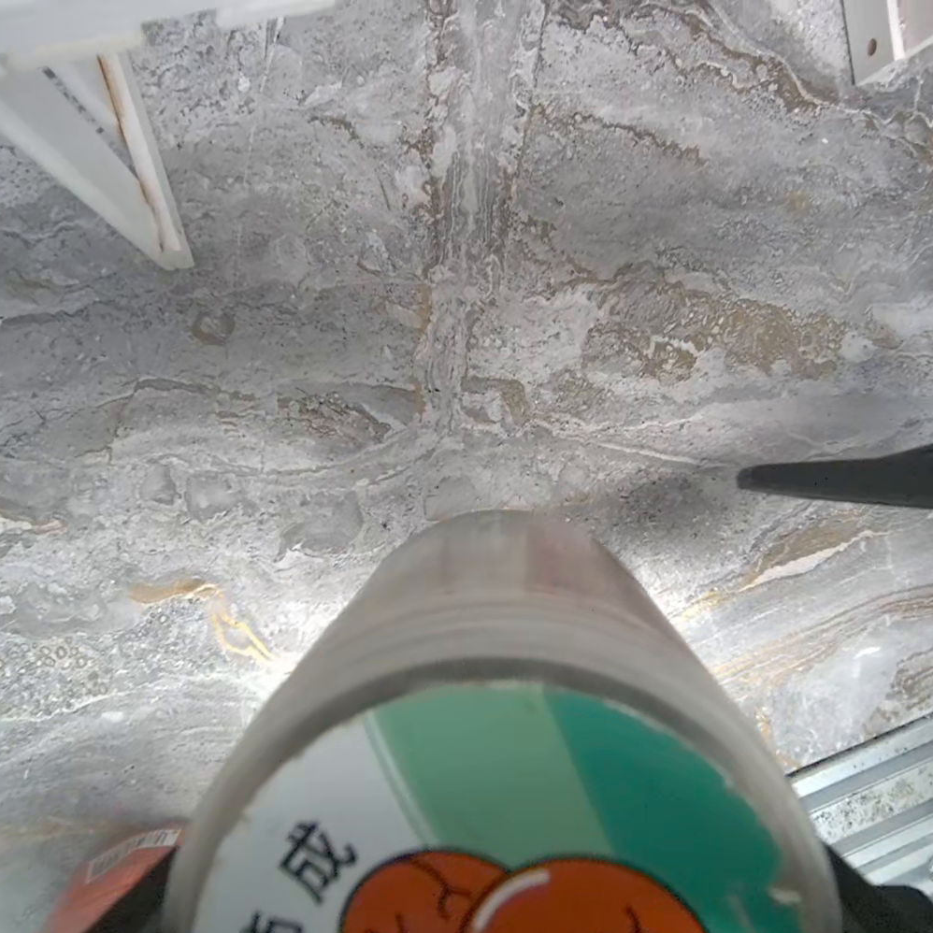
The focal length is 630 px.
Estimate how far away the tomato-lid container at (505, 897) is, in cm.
6.5
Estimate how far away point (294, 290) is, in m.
0.23
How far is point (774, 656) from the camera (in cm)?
29.2
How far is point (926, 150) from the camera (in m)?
0.27
